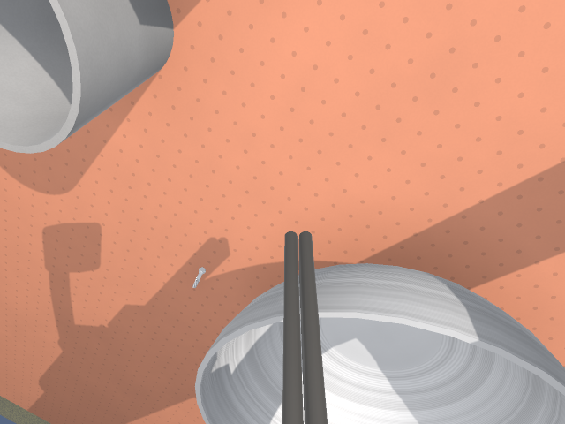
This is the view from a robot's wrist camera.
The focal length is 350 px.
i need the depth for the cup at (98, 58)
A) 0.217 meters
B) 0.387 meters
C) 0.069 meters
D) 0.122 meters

D)

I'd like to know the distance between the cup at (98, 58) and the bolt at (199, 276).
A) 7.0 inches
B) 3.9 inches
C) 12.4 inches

A)

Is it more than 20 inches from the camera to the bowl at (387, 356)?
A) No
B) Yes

A)

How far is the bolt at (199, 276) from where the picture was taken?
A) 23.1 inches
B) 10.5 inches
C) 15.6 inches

B)

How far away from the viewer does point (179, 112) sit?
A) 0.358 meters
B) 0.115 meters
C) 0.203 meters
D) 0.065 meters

C)

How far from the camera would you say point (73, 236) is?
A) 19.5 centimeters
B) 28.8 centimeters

B)

